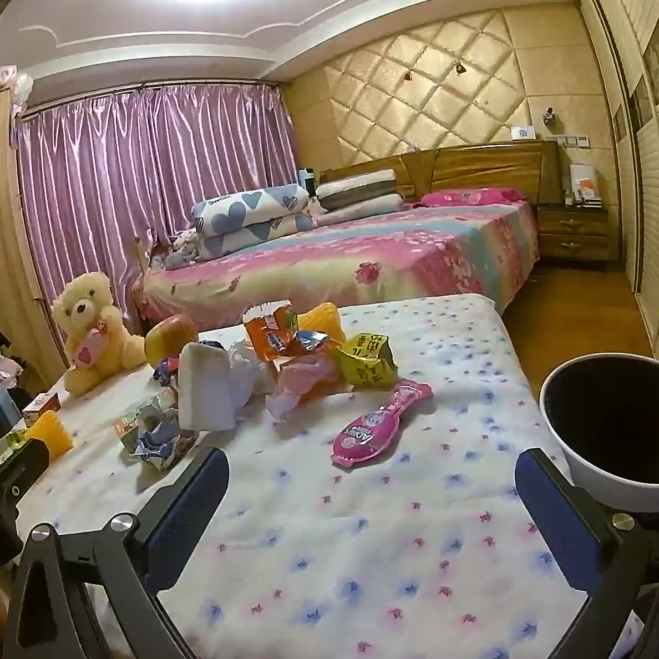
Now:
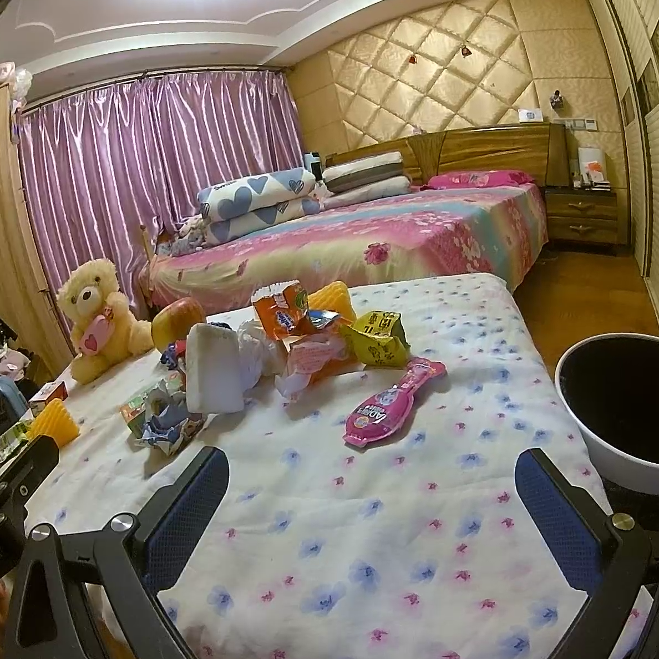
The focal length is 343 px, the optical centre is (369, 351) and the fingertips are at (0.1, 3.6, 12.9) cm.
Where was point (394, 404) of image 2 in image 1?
[380, 426]
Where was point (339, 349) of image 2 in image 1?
[328, 370]
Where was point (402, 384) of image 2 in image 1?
[389, 405]
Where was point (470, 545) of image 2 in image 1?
[452, 562]
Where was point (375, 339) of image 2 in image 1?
[363, 362]
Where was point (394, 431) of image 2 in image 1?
[380, 452]
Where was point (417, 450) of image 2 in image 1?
[402, 470]
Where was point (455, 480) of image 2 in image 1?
[438, 500]
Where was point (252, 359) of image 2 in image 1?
[243, 378]
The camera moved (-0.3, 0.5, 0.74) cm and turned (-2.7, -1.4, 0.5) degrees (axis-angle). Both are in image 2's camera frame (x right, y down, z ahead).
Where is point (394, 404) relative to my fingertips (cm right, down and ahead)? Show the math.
In image 1: (380, 426)
Lens distortion: small
Without the rotation = (380, 426) rotated by (2.7, 1.4, -0.5) degrees = (389, 409)
Shift in x = 389 - 394 = -5 px, too small to triangulate
Depth by eye ≈ 25.1 cm
Right of the camera = (x - centre x) × depth / focal length = (394 - 369) × 25.1 / 343 = 1.8 cm
Down from the camera = (y - centre y) × depth / focal length = (404 - 351) × 25.1 / 343 = 3.9 cm
From the fingertips = (right, down, depth) - fingertips = (1.8, 3.9, 25.1) - (0.1, 3.6, 12.9) = (1.7, 0.3, 12.2) cm
Is that point where the fingertips would close? no
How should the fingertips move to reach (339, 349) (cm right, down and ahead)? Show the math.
In image 1: (328, 370)
Lens distortion: small
Without the rotation = (328, 370) rotated by (2.7, 1.4, -0.5) degrees = (337, 354)
Shift in y = 354 - 349 = 5 px, too small to triangulate
Depth by eye ≈ 32.4 cm
Right of the camera = (x - centre x) × depth / focal length = (339 - 369) × 32.4 / 343 = -2.8 cm
Down from the camera = (y - centre y) × depth / focal length = (349 - 351) × 32.4 / 343 = -0.2 cm
From the fingertips = (right, down, depth) - fingertips = (-2.8, -0.2, 32.4) - (0.1, 3.6, 12.9) = (-2.9, -3.8, 19.5) cm
Is that point where the fingertips would close? no
